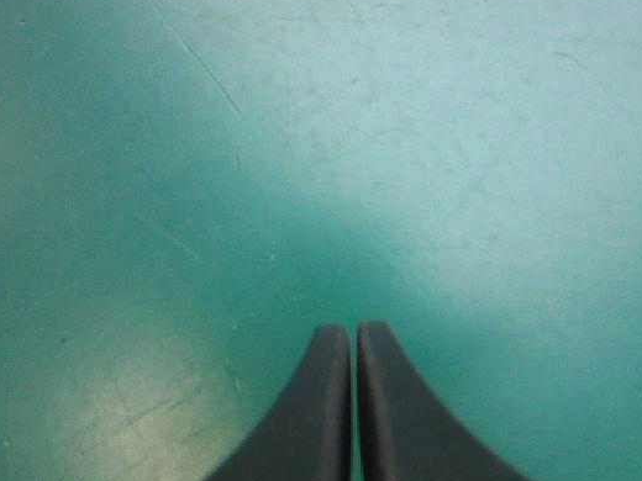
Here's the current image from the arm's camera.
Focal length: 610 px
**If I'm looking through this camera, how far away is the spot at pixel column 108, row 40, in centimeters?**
21.1 centimeters

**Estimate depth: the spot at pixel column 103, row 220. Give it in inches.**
8.3 inches

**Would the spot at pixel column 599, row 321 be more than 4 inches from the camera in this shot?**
yes

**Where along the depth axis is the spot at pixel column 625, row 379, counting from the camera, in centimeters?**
19.9 centimeters

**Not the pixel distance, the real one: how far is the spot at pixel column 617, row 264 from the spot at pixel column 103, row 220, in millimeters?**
172 millimeters

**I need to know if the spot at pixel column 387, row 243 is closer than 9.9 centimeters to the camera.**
no

